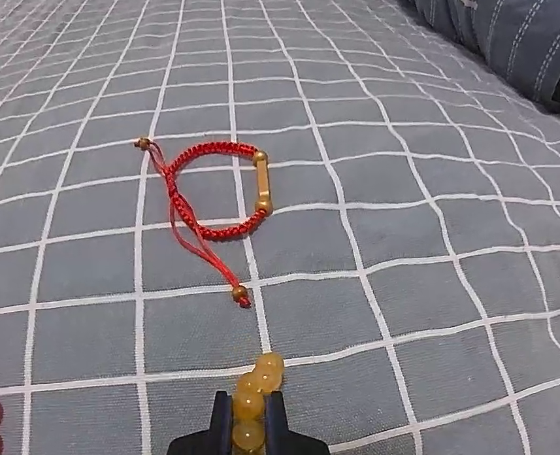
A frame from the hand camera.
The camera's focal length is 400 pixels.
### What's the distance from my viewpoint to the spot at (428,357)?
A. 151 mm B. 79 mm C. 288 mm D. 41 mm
A.

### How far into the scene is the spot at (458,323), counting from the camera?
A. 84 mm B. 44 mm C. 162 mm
C.

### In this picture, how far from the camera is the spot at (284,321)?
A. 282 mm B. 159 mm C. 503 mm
B.

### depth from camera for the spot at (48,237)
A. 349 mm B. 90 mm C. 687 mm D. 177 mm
D.

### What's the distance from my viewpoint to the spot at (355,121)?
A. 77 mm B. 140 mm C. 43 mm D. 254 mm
D.

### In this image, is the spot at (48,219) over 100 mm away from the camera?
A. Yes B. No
A.

